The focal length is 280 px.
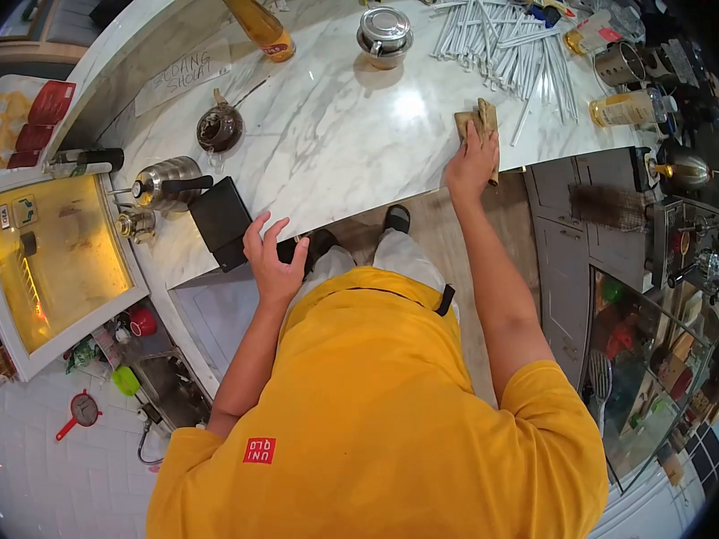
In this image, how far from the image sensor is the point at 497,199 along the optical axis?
1.28m

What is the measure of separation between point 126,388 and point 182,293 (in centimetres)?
59.9

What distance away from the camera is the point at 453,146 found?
48.6cm

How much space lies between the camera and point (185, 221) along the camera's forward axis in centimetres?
56.2

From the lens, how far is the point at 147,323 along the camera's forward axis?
2.082ft

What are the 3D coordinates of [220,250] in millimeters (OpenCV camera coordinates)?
(-309, -45, 565)

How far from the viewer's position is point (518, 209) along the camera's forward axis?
1.29 m

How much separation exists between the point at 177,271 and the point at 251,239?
1.162 ft

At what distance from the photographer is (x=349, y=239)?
1.44 m

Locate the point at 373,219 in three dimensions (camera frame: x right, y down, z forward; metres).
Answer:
(0.073, -0.249, 1.372)

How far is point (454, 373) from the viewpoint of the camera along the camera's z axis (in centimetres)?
31.5

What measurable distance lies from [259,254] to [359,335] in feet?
0.71

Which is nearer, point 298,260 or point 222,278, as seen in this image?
point 298,260

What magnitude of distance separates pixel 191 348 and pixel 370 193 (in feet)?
2.16

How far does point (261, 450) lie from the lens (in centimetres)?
18.2

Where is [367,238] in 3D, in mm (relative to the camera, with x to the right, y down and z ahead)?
(44, -166, 1468)

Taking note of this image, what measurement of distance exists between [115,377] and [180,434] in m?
0.92

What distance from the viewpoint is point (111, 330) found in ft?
2.21

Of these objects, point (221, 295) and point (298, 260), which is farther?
point (221, 295)

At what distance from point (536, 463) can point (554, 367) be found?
0.14 meters
